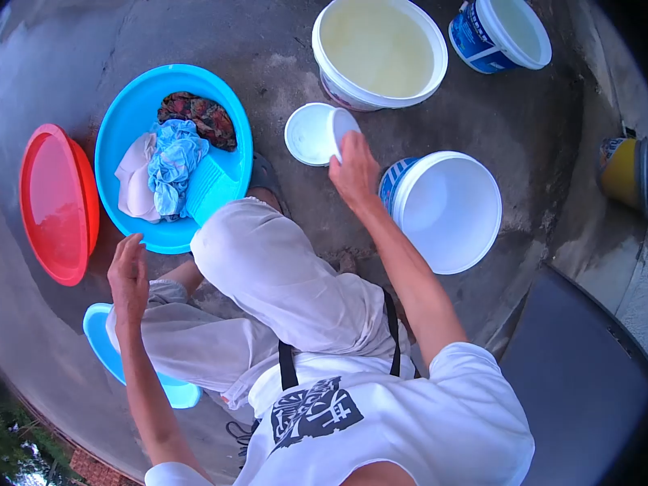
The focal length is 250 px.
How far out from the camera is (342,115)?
0.445 metres

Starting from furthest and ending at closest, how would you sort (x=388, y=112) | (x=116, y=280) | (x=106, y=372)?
1. (x=106, y=372)
2. (x=388, y=112)
3. (x=116, y=280)

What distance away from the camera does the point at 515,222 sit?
73.9cm

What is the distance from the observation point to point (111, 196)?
503 millimetres

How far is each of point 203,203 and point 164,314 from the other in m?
0.297

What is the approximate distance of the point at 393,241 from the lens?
38.3 centimetres

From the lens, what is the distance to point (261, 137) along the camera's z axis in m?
0.628

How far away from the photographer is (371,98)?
0.383 meters

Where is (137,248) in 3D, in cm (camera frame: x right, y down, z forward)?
(-28.0, 0.9, 29.9)

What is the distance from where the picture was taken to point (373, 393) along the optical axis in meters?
0.239

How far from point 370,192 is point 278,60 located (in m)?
0.476

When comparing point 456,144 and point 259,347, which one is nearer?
point 259,347

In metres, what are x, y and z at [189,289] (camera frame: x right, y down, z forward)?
(-0.317, 0.112, 0.520)

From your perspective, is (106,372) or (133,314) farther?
(106,372)

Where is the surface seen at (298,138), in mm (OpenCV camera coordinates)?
(-62, -266, 591)

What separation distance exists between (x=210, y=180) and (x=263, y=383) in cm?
47.2

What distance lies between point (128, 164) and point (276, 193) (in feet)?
1.493

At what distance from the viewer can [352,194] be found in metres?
0.412

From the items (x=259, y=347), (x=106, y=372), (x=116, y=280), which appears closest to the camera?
(x=116, y=280)

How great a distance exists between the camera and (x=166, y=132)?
1.691ft

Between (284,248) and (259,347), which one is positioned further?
(259,347)

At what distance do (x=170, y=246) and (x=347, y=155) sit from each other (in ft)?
1.577

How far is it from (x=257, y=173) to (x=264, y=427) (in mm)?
595
